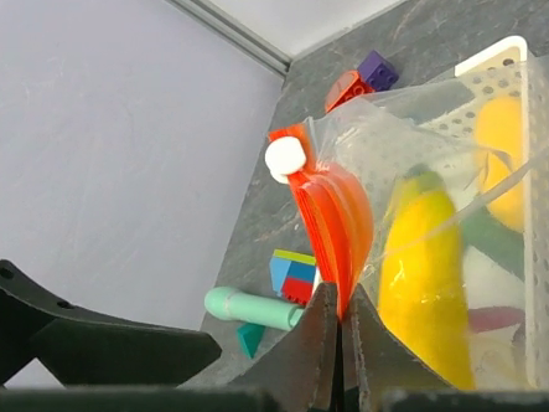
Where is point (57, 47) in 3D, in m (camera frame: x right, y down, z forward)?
(-0.306, -0.225, 0.825)

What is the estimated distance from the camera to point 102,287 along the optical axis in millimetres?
825

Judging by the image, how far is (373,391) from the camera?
2.91 inches

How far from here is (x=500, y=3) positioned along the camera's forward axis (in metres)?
0.543

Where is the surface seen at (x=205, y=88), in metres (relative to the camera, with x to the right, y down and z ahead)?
(-0.113, -0.196, 0.937)

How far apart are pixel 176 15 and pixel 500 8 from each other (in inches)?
21.87

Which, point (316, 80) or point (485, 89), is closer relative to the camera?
point (485, 89)

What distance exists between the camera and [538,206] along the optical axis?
0.320 m

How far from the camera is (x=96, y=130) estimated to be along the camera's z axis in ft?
2.761

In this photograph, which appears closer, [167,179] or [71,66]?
[71,66]

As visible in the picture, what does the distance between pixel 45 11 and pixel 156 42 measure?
159 mm

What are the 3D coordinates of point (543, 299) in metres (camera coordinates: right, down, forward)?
(0.155, 0.054, 0.289)

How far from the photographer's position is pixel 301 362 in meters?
0.089

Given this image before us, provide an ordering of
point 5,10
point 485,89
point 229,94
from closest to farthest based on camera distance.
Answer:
point 485,89 < point 5,10 < point 229,94

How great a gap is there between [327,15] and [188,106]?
26.9cm

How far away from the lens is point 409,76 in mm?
625

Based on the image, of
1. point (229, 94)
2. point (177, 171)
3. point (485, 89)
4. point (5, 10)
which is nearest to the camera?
point (485, 89)

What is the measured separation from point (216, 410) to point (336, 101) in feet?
2.198

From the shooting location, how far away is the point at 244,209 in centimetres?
85.4

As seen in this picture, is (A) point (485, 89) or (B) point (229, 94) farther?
(B) point (229, 94)

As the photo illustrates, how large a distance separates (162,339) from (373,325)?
171 mm

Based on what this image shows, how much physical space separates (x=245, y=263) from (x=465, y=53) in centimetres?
40.8

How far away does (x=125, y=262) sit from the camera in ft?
2.776
